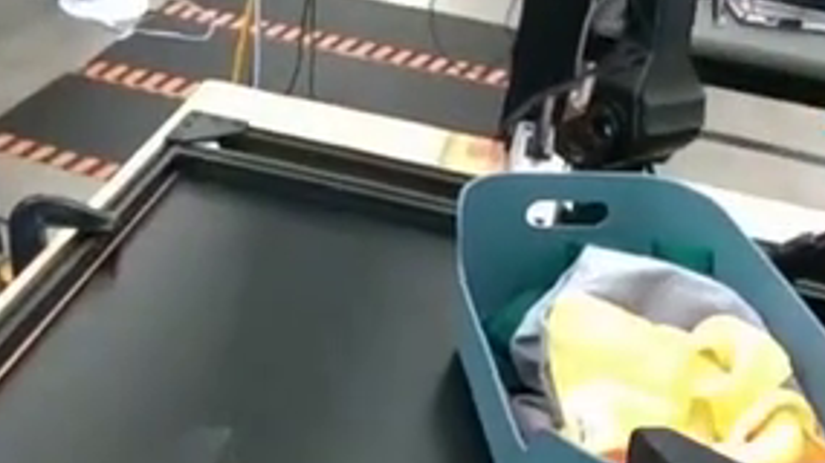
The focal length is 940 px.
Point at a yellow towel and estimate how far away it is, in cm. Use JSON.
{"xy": [641, 374], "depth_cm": 50.1}
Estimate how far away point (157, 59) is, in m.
3.006
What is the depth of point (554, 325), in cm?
52.7
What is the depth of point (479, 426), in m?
0.615
